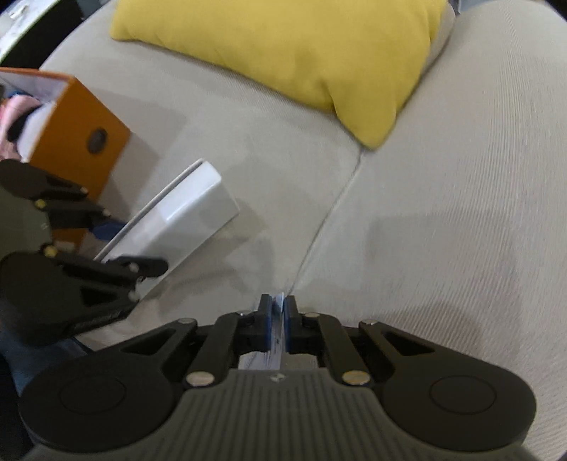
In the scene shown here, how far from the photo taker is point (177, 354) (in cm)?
6.7

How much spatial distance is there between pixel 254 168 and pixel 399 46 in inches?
7.23

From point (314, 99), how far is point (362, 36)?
0.086 m

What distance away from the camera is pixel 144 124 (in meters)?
0.246

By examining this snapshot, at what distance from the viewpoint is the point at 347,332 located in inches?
3.32

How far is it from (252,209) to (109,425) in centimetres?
21.6

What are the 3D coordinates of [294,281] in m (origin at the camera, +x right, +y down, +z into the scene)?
(0.010, 0.037, 0.238)

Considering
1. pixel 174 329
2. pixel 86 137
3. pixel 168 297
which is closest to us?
pixel 174 329

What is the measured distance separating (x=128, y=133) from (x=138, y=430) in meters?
0.276

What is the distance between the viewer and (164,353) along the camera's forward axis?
6.4cm

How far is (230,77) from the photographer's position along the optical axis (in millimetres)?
258

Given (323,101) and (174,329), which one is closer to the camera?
(174,329)

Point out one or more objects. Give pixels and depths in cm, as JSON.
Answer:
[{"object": "orange box", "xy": [76, 131], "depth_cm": 15.2}, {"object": "yellow cushion", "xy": [301, 53], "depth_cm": 20.4}]

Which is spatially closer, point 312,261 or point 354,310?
point 354,310

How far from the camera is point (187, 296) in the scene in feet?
0.757

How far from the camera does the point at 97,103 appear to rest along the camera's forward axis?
0.156 m

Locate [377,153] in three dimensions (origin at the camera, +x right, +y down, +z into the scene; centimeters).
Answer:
(9.7, -8.8, 25.0)

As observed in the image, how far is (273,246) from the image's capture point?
9.28 inches
